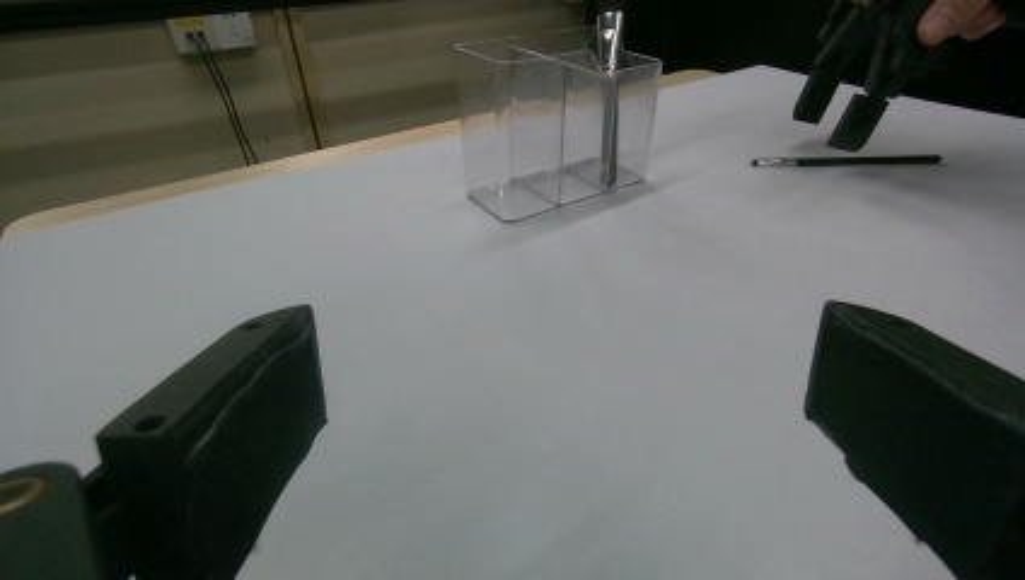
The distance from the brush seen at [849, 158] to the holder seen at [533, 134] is 272 millimeters.
